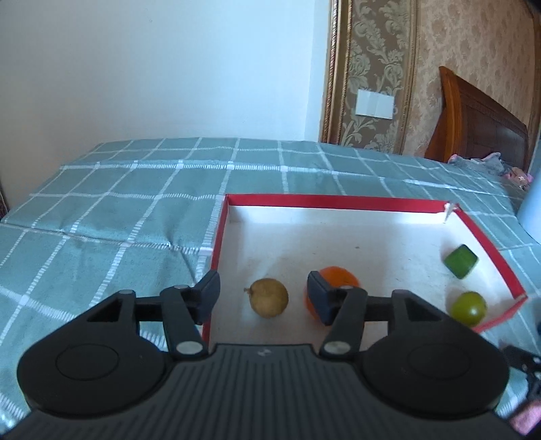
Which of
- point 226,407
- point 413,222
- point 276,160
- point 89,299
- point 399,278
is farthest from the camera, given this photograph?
point 276,160

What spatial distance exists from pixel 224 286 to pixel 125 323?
0.13 m

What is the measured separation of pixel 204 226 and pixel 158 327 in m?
0.13

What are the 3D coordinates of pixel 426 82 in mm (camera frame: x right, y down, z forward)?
(703, -566, 808)

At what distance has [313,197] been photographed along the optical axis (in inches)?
10.88

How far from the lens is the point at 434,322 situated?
0.200ft

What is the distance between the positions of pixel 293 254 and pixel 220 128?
2.028ft

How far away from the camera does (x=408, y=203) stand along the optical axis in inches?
11.23

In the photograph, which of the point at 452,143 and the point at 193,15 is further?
the point at 452,143

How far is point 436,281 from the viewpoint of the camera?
21.0 cm

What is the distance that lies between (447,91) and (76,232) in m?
1.28

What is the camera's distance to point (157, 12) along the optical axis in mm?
500

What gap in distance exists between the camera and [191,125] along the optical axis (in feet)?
2.37

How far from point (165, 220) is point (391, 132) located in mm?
873

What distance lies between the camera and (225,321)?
171 mm

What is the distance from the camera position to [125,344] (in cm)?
5.5

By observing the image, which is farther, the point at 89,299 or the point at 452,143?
the point at 452,143

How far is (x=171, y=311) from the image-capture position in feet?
0.26

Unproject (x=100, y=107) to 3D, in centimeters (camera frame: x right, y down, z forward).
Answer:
(-49.6, -32.5, 59.8)

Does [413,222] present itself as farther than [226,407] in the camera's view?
Yes

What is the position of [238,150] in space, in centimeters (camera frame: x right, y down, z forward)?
(-5.1, -12.9, 49.4)

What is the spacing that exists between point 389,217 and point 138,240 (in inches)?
11.59

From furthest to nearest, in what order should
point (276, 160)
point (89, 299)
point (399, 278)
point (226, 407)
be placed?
point (276, 160) → point (399, 278) → point (89, 299) → point (226, 407)
